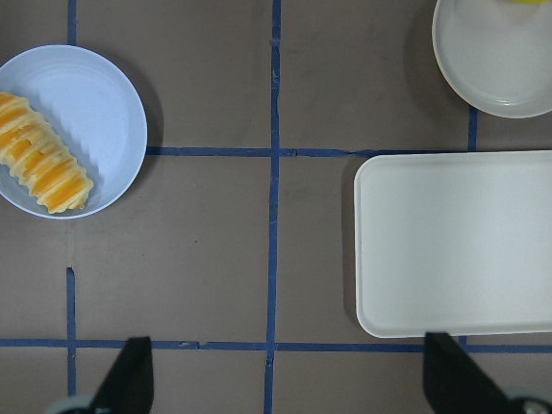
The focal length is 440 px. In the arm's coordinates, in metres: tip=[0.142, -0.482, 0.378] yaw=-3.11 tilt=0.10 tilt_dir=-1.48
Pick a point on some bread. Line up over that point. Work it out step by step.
Bread: pixel (17, 134)
Spot straight below the gripper: (265, 232)
Error right in the image ~ -0.273 m
Error up in the image ~ 0.117 m
Image right, in the arm's axes = (cos(yaw), sin(yaw)) = (cos(-3.11), sin(-3.11)) = (-1.000, -0.032)
Image up, in the arm's axes = (-sin(yaw), cos(yaw)) = (0.032, -1.000)
Move = error right * image right + error up * image up = -0.273 * (-1.000, -0.032) + 0.117 * (0.032, -1.000) = (0.277, -0.108) m
Target = tip + move = (0.142, -0.482) + (0.277, -0.108) = (0.419, -0.590) m
Distance to move = sqrt(0.277**2 + (-0.108)**2) = 0.297 m
Lined up to begin with (within 0.02 m)? 0.297 >= 0.02, so no
